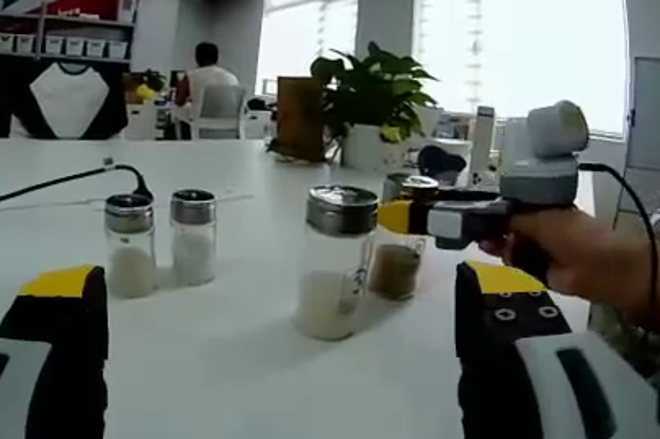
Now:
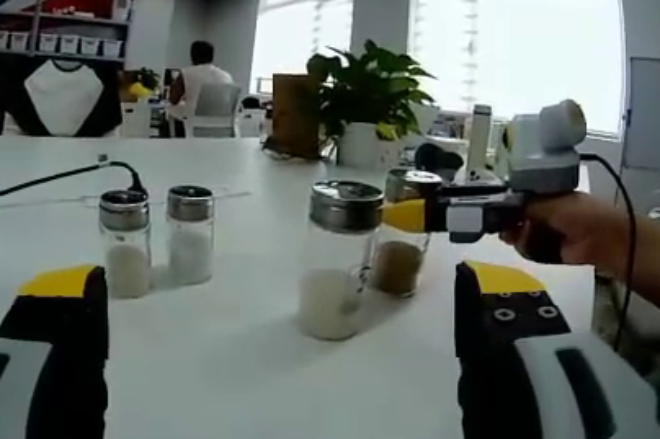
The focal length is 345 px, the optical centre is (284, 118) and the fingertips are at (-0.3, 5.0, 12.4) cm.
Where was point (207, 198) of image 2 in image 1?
[209, 201]
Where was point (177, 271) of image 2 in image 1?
[180, 273]
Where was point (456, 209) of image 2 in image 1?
[437, 215]
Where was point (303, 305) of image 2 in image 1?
[301, 306]
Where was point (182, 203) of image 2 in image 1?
[184, 206]
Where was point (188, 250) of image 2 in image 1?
[191, 252]
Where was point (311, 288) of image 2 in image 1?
[308, 289]
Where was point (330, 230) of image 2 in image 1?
[326, 234]
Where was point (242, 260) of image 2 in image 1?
[244, 262]
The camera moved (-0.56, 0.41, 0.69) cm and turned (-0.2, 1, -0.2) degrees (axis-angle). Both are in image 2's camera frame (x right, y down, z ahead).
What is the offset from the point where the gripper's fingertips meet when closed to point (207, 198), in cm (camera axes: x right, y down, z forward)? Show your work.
Match in image 1: (209, 201)
Lens distortion: small
Without the rotation = (209, 201) rotated by (0.2, -1, 0.2) degrees = (202, 200)
Parallax in x = 202 - 207 = -5 px, too small to triangulate
Depth by eye ~ 29.6 cm
Right of the camera ~ -6.9 cm
Down from the camera ~ 7.1 cm
From the fingertips = (right, down, depth) - fingertips = (-6.9, 7.1, 29.6) - (-0.3, 5.0, 12.4) = (-6.6, 2.1, 17.2) cm
Between the fingers? no
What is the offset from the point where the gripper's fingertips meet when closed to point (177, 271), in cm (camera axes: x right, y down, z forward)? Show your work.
Match in image 1: (180, 273)
Lens distortion: too large to triangulate
Depth by eye ~ 29.2 cm
Right of the camera ~ -10.2 cm
Down from the camera ~ 14.5 cm
From the fingertips = (right, down, depth) - fingertips = (-10.2, 14.5, 29.2) - (-0.3, 5.0, 12.4) = (-9.9, 9.5, 16.8) cm
Between the fingers? no
